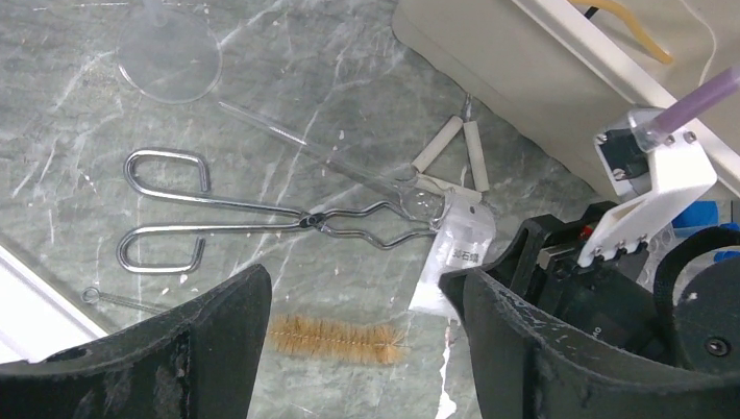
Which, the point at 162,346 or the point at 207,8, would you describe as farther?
the point at 207,8

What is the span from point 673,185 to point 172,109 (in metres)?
0.28

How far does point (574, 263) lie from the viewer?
0.21 metres

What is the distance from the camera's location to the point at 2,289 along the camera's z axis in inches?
9.91

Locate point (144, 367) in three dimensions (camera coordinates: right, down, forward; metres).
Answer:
(-0.036, 0.026, 0.073)

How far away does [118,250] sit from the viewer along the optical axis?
28.1cm

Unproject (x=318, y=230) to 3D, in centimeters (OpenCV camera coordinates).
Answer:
(-3.6, 1.5, 31.9)

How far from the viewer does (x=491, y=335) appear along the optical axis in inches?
4.29

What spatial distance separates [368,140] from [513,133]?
0.13 meters

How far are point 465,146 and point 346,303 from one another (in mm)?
154

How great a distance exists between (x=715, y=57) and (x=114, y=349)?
18.95 inches

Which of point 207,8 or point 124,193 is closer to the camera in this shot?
point 124,193

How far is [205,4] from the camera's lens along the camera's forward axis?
30.8cm

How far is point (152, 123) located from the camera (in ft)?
0.96

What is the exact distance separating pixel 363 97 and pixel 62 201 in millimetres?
206

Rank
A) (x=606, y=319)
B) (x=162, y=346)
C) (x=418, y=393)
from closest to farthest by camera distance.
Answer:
(x=162, y=346) < (x=606, y=319) < (x=418, y=393)

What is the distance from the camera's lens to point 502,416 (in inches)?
3.89

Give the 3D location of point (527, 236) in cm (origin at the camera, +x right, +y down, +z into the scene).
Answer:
(8.4, 1.4, 23.6)

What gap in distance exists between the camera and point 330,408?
31.2 centimetres

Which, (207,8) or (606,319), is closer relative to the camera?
(606,319)

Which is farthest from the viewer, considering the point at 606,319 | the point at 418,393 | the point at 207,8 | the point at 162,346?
the point at 418,393

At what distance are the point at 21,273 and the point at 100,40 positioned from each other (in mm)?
148

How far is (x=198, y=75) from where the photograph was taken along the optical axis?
0.996ft
